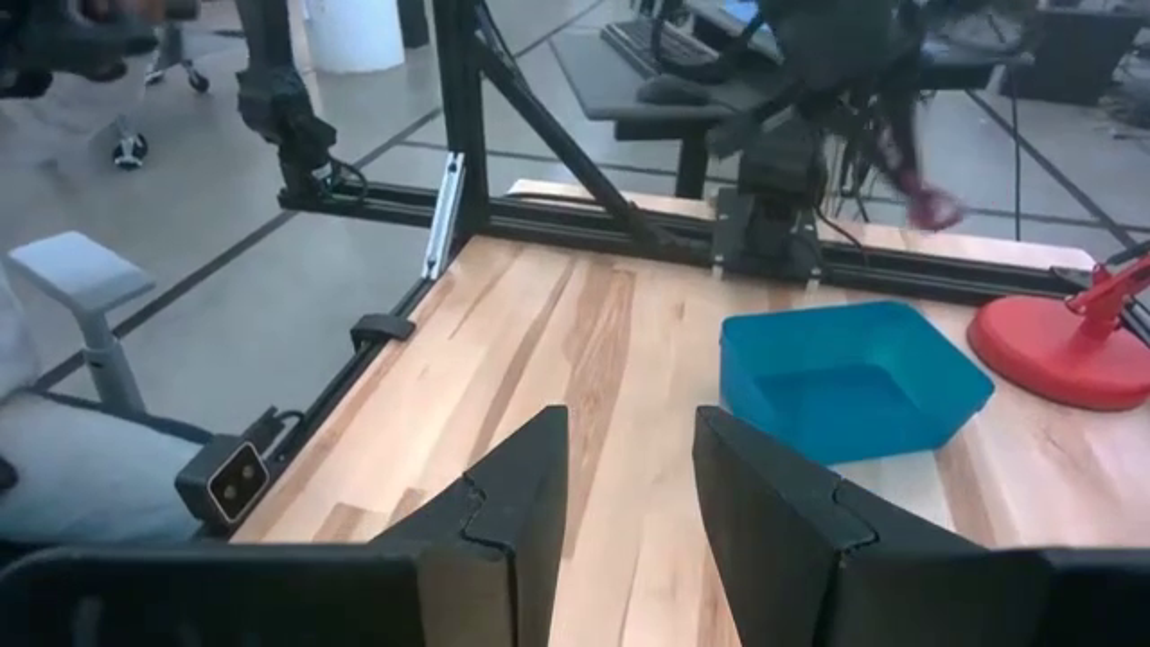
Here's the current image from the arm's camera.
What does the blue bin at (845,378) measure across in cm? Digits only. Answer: 19.7
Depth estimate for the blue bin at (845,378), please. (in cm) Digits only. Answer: 53.9
